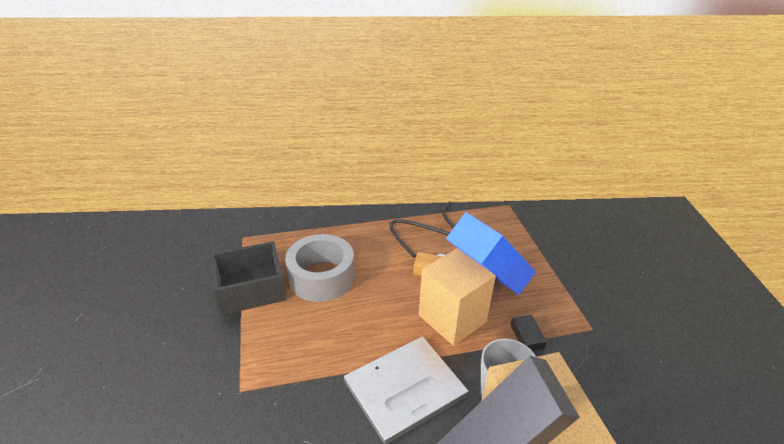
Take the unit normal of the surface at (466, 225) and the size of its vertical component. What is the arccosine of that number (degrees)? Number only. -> 40
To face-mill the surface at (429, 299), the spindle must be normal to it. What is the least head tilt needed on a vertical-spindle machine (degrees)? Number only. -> 90
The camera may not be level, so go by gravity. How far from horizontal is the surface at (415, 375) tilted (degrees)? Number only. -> 0
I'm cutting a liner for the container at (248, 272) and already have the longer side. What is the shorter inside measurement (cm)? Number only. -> 7.5
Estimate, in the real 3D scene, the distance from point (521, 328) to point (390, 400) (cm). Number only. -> 21.9
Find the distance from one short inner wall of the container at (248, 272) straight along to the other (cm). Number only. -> 8.8
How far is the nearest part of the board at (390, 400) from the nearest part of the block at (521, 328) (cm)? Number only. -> 11.2
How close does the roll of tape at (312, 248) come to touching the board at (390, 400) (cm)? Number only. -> 13.9
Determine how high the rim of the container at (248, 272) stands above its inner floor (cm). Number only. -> 4.7
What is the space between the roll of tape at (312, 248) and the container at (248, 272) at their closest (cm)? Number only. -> 1.0
